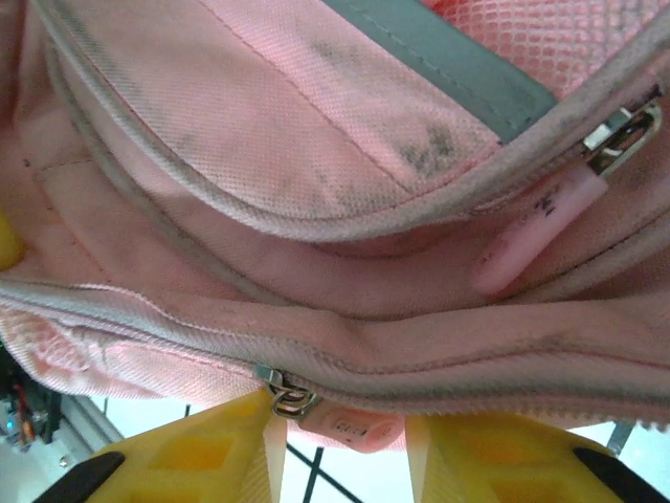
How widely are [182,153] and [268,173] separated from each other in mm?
21

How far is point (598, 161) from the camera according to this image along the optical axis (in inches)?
2.71

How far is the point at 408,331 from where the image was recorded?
3.31 inches

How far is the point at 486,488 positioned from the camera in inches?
2.18

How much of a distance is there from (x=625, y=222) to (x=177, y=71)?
0.098m

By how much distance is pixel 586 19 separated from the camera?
0.065 meters

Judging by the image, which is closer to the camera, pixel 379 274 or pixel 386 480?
pixel 379 274

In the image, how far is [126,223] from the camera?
11.4 centimetres

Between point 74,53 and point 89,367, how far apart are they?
0.081 metres

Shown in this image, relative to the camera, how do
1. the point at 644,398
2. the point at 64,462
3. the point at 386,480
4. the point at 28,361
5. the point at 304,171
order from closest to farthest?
1. the point at 644,398
2. the point at 304,171
3. the point at 28,361
4. the point at 386,480
5. the point at 64,462

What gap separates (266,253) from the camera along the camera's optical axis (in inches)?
4.07

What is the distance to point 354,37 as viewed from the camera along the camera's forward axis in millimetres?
78

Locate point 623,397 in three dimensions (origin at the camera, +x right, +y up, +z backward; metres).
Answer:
(0.043, -0.021, -0.061)

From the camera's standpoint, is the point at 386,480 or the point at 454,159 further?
the point at 386,480

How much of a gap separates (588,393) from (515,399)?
0.035 feet

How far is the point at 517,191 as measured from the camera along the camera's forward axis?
0.243 ft

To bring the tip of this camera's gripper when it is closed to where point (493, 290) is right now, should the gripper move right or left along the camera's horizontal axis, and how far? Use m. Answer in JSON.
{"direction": "right", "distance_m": 0.030}

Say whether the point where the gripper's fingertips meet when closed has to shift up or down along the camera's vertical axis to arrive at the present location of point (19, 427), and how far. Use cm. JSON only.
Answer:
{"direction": "down", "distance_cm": 14.4}

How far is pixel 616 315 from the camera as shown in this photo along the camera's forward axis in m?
0.072

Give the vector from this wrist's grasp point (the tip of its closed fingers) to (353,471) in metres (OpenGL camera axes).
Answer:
(0.006, -0.064, -0.095)

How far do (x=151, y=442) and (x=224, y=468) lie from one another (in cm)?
1.6

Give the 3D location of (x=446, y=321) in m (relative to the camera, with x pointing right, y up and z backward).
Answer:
(0.022, -0.013, -0.083)

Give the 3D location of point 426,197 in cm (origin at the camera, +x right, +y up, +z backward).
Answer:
(1.6, 1.0, -7.3)

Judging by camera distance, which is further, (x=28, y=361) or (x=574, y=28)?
(x=28, y=361)

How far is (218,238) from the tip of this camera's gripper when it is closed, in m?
0.052

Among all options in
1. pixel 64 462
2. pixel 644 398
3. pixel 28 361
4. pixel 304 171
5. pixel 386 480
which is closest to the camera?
pixel 644 398
